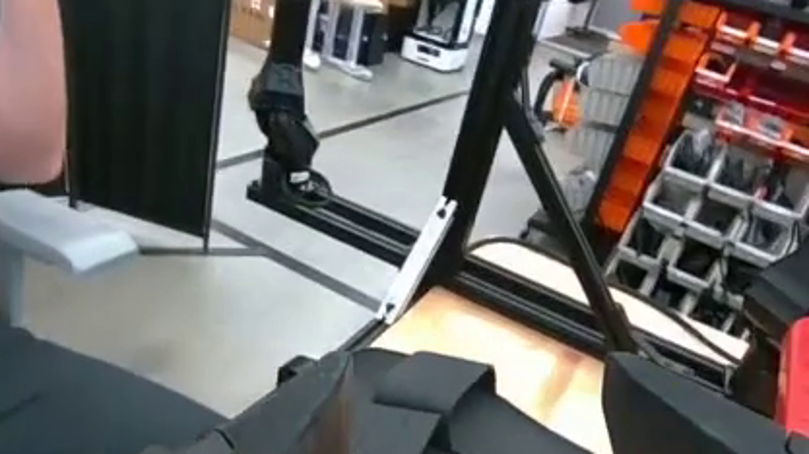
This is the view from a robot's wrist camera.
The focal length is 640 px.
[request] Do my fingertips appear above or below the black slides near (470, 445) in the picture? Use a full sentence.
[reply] The fingertips appear above the black slides near (470, 445) in the picture.
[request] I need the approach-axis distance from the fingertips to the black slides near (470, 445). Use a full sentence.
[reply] Along the tool axis, the black slides near (470, 445) sits beyond the tool tip by 313 millimetres.
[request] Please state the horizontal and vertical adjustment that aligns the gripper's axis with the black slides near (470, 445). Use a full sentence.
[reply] The sideways and vertical offset from the gripper's axis to the black slides near (470, 445) is 31 millimetres to the right and 239 millimetres down.
